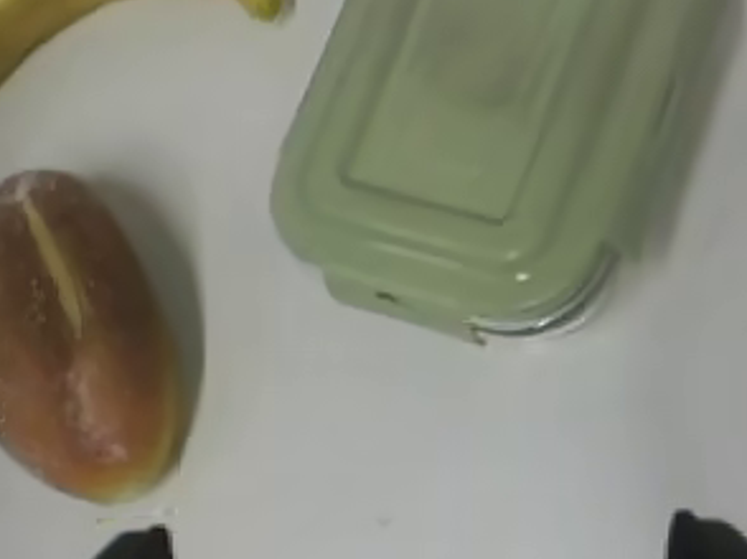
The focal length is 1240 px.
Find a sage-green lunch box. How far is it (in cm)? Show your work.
Pixel: (486, 143)
Opposite edges: (341, 16), (682, 162)
Size in pixels = √((682 − 341)² + (162 − 16)²) = 371 px
Physical size ≈ 10.9 cm
Distance = focal length × physical size ÷ size in pixels = 1240 × 10.9 ÷ 371 = 36.4 cm
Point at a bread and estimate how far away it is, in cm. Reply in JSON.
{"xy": [52, 331], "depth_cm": 36.9}
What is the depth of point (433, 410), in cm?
38.4
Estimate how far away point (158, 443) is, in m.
0.385
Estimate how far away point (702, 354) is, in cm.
36.1
